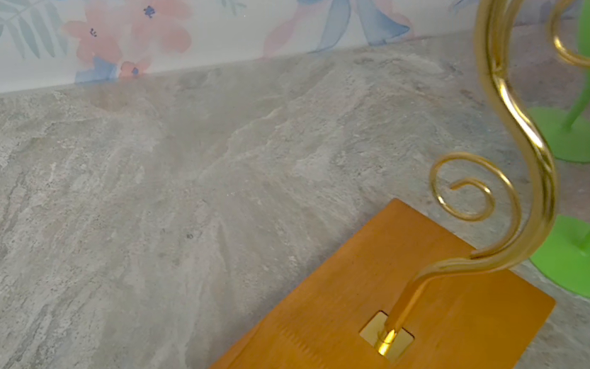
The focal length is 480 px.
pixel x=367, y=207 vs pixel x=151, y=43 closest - pixel x=367, y=207
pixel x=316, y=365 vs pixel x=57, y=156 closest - pixel x=316, y=365
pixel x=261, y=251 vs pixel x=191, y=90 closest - pixel x=261, y=251
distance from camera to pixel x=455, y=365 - 33 centimetres
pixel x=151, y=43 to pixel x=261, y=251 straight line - 29 centimetres
